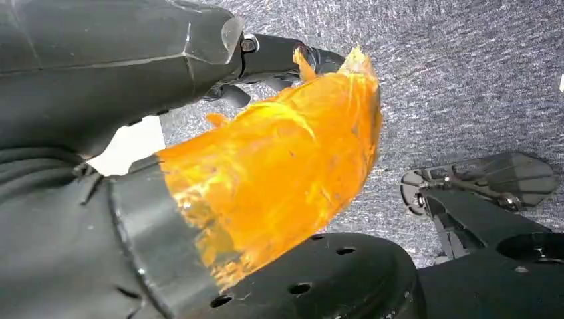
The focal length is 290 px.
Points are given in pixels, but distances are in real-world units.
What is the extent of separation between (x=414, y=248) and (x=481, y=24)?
0.43 m

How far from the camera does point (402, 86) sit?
0.55 meters

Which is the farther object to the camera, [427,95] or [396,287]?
[427,95]

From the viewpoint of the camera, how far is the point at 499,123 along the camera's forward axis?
0.47 meters

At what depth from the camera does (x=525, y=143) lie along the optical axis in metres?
0.45

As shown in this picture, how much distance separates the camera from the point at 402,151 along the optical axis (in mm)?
576

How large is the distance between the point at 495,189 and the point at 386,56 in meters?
0.31

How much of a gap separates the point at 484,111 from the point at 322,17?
38.3 cm

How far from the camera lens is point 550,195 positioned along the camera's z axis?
43.7cm

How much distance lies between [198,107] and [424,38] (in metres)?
0.75

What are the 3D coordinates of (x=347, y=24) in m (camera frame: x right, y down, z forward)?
(0.128, -0.289, 0.601)

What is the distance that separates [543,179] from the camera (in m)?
0.43

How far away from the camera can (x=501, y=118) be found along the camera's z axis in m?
0.46

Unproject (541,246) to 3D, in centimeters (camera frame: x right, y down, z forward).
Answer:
(16.9, 5.7, 18.6)

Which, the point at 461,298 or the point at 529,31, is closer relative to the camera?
the point at 461,298

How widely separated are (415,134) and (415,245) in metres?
0.23

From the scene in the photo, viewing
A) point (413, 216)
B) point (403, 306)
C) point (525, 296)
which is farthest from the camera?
point (413, 216)

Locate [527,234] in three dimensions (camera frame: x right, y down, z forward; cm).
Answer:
(16.5, 5.0, 19.3)

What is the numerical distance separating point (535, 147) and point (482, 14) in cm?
22.7

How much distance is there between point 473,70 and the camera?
0.47 meters

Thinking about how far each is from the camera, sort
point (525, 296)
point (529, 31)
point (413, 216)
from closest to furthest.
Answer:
point (525, 296)
point (529, 31)
point (413, 216)

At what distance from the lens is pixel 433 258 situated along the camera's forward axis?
1.891 feet

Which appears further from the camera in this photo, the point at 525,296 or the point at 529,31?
the point at 529,31
